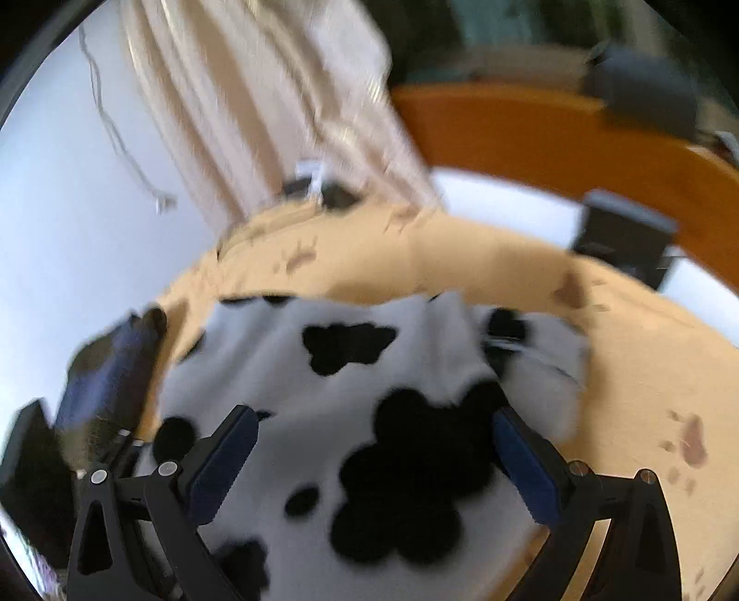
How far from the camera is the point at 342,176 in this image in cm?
35.0

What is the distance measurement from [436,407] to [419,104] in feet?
1.095

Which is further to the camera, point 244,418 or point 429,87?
point 429,87

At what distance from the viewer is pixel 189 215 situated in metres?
0.870

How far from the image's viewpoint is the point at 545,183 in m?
0.235

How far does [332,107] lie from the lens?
294mm

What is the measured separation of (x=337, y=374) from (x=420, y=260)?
198 millimetres

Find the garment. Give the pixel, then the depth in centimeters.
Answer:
(351, 398), 12.9 centimeters

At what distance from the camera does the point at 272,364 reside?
0.474ft

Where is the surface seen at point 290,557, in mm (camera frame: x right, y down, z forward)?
(-35, 97, 84)

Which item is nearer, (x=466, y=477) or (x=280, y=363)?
(x=466, y=477)

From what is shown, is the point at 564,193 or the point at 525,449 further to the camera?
the point at 564,193

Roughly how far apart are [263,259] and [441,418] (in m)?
0.370

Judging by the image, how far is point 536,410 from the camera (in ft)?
0.362

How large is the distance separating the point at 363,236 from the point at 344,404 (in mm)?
276

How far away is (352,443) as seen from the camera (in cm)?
11.5

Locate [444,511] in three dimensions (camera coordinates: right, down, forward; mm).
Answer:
(26, 71, 88)

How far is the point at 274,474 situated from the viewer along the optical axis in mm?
109
